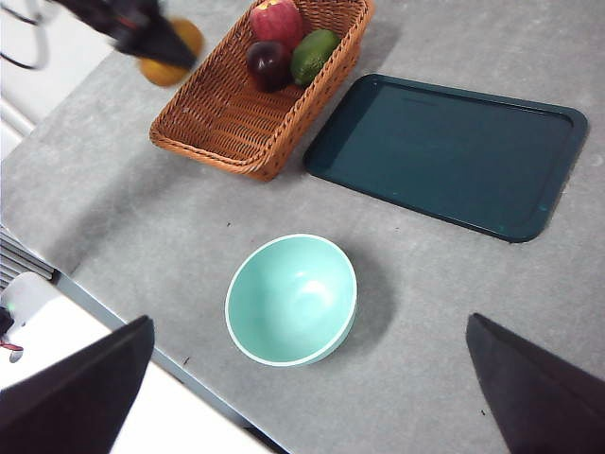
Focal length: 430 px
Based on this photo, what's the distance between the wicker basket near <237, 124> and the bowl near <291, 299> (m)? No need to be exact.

0.27 metres

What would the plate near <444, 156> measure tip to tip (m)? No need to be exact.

0.27 metres

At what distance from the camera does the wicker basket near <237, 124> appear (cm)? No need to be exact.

57 centimetres

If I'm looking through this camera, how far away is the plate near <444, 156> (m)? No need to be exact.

0.45 metres

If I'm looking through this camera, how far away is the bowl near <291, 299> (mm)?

420 millimetres

